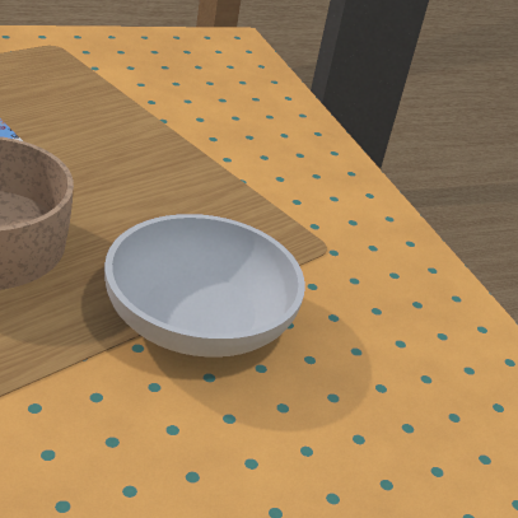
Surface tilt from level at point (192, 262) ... 32°
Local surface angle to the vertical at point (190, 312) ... 90°
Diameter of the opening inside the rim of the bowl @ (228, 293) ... 98 millimetres
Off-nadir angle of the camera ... 54°
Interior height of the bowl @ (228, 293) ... 26 millimetres
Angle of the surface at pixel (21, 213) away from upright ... 90°
